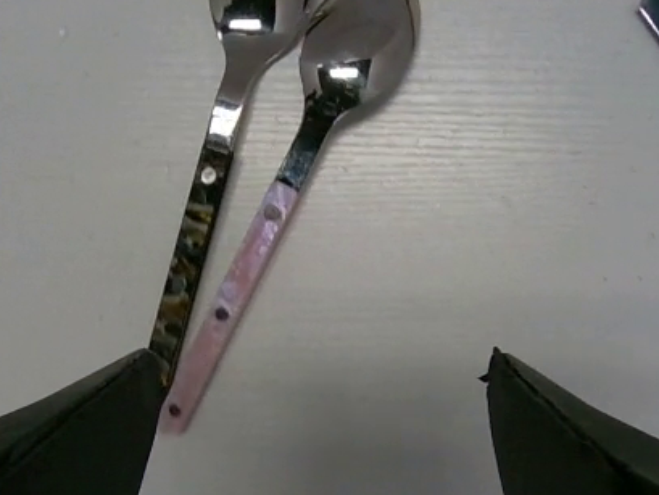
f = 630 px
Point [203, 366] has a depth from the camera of 26 cm.
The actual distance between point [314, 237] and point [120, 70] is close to 11 cm.
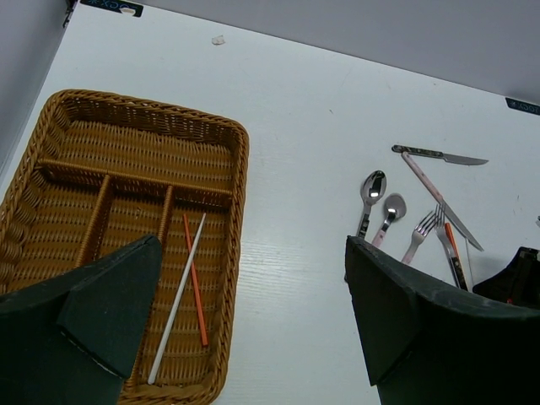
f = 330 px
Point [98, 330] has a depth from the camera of 9 cm.
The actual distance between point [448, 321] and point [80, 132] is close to 56 cm.
